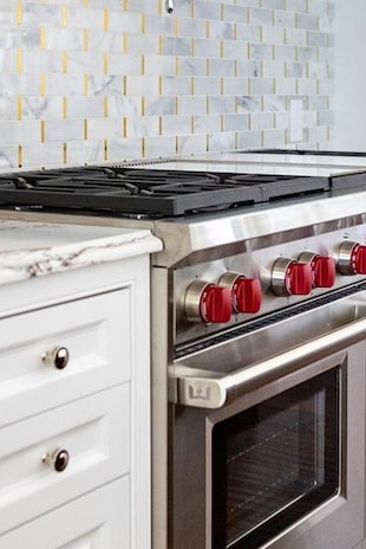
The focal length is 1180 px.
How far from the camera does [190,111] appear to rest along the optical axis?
3.19 meters

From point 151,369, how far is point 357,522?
859 millimetres

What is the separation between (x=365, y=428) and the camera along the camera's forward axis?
2488mm

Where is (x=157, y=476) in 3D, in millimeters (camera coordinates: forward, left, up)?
(1846, 39, -313)

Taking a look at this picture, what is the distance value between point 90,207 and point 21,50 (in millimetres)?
762

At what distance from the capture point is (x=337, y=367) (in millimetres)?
2357

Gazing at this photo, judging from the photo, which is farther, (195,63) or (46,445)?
(195,63)

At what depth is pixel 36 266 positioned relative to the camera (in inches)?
61.0

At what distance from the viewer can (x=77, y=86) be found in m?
2.74

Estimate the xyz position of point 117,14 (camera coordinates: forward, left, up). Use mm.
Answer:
(2852, 160, 630)

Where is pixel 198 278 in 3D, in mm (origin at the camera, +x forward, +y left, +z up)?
(1898, -26, -6)

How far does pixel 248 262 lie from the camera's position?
6.69 ft

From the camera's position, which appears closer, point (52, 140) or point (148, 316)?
point (148, 316)

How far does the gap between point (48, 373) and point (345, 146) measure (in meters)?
2.54

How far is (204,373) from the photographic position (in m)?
1.84

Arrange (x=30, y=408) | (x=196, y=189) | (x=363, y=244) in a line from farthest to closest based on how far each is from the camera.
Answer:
(x=363, y=244) > (x=196, y=189) > (x=30, y=408)

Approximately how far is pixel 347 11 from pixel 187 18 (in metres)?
1.01

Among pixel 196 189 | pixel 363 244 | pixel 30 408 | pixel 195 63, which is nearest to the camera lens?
pixel 30 408

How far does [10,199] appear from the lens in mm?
2033

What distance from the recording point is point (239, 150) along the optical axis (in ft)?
11.2

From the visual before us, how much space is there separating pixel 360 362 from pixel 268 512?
0.44 meters

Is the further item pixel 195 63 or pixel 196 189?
pixel 195 63

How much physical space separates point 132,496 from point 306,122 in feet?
7.37
